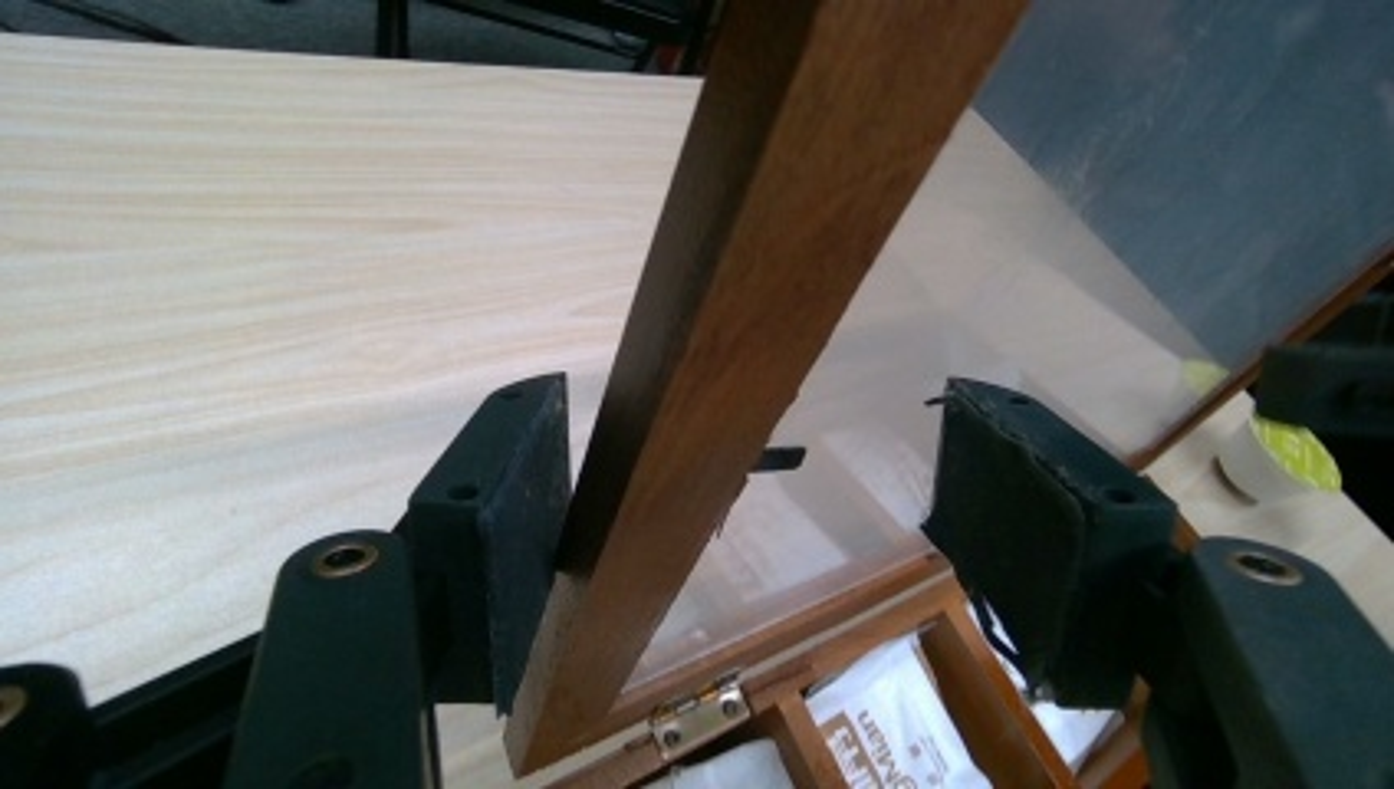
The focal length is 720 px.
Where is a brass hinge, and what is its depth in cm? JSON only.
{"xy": [698, 715], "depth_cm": 16.3}
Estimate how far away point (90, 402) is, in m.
0.20
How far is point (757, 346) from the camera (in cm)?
6.8
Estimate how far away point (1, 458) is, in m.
0.19
